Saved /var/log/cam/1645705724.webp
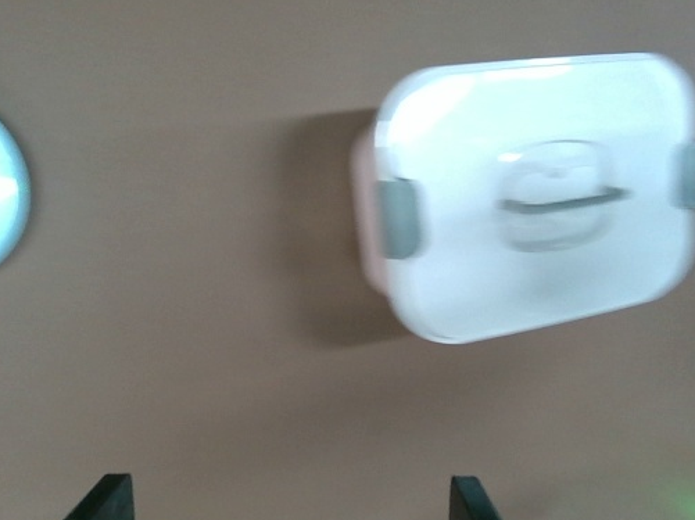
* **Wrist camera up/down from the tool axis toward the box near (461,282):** Up
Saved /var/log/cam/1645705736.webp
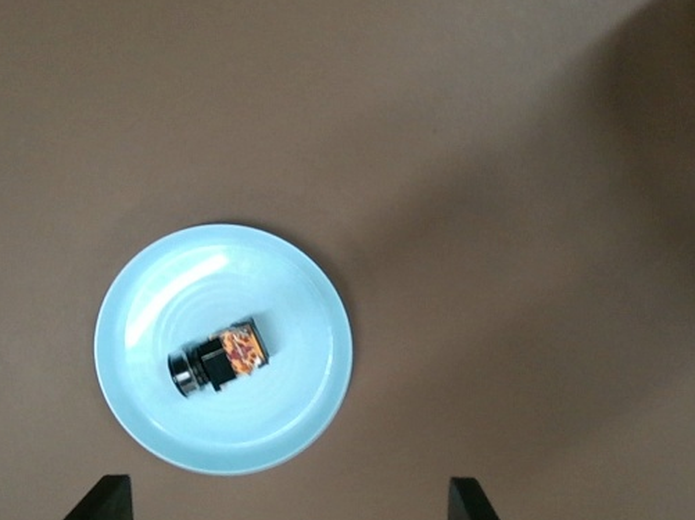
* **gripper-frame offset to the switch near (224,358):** Left: 61 millimetres; up: 4 millimetres; forward: 214 millimetres
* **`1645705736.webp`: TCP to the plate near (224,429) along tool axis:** 244 millimetres
